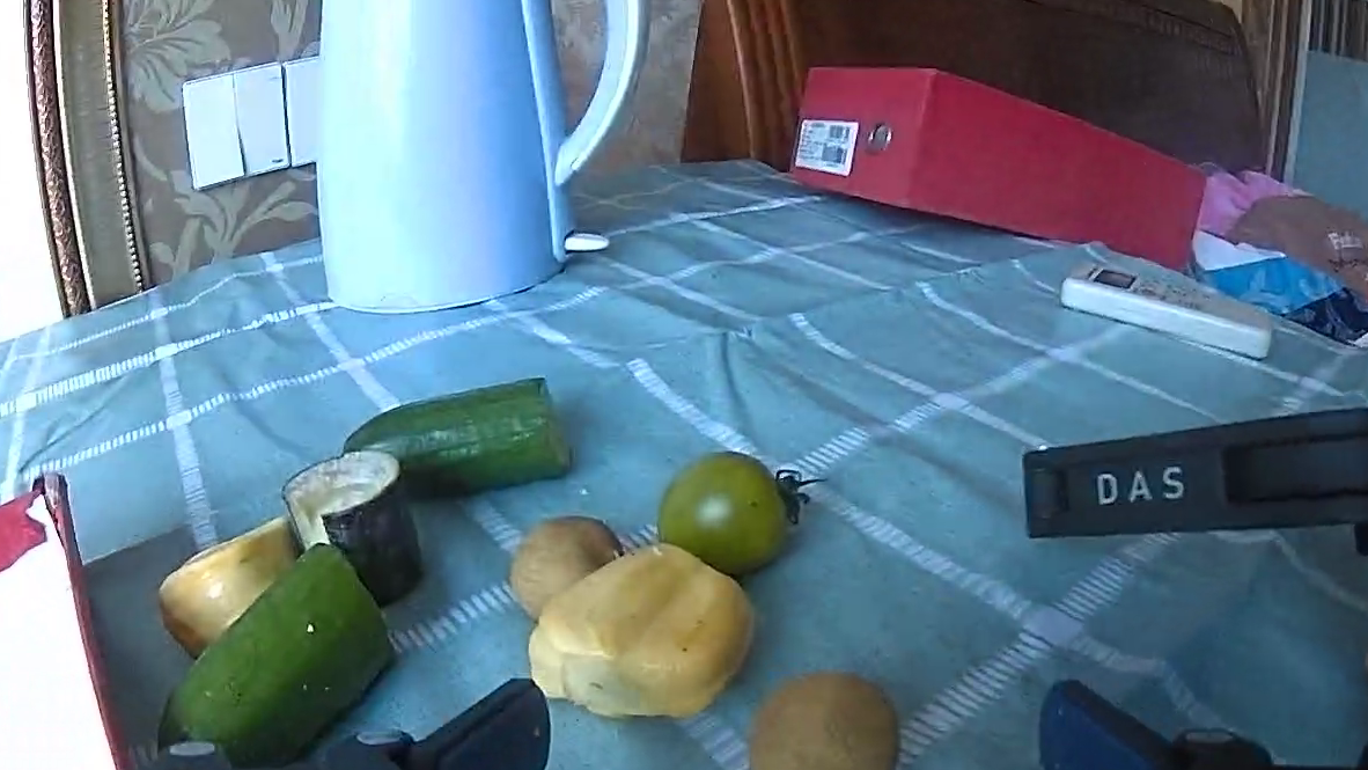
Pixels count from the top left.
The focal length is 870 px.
What's the camera depth reading for the small brown round fruit at (823, 742) (mm)?
Answer:
about 160 mm
the yellow chunk at (647, 632) or the green tomato at (725, 513) nearer to camera
Answer:
the yellow chunk
Can the hand, opened 100 mm, get around the yellow chunk at (647, 632)?
Answer:
yes
the red-edged white box at (74, 603) vs the blue kettle at (445, 94), which is further away
Answer:
the blue kettle
